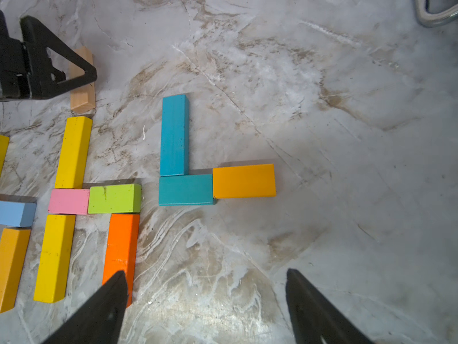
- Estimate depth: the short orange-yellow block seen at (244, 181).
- 18.9 cm
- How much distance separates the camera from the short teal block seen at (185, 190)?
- 20.2 cm
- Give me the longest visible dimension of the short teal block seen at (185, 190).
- 5.9 cm
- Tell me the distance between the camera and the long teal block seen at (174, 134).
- 21.7 cm
